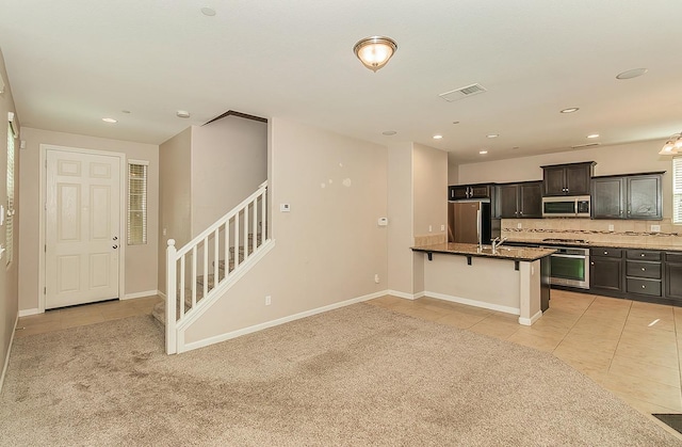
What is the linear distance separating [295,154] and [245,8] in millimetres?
2571

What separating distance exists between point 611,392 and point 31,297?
7117 millimetres

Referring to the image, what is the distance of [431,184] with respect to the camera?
6133 mm

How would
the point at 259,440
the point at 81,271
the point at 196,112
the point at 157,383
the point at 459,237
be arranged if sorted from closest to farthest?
the point at 259,440
the point at 157,383
the point at 196,112
the point at 81,271
the point at 459,237

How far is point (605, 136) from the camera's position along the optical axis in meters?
5.29

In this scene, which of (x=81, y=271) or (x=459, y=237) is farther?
(x=459, y=237)

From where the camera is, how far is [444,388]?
2736 mm

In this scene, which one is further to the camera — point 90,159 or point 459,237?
point 459,237

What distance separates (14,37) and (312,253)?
3592 millimetres

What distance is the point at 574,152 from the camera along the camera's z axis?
6.54m

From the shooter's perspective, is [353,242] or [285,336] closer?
[285,336]

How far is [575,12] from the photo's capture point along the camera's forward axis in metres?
2.06

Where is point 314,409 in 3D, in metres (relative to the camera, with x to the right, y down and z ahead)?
(-0.20, 1.39, 2.46)

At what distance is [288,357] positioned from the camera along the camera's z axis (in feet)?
11.0

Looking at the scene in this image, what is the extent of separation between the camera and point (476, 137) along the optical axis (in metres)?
5.34

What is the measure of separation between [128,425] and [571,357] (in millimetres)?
3965

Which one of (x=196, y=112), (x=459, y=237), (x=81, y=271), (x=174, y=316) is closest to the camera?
(x=174, y=316)

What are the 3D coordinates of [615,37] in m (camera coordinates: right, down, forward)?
(1.97, -1.33, 2.36)

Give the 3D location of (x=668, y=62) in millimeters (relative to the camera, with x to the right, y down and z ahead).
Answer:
(2725, -1338, 2723)

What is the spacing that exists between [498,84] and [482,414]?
2.91m

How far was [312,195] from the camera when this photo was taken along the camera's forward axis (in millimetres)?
4789

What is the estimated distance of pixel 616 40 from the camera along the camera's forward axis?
7.82ft

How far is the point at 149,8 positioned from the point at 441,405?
133 inches
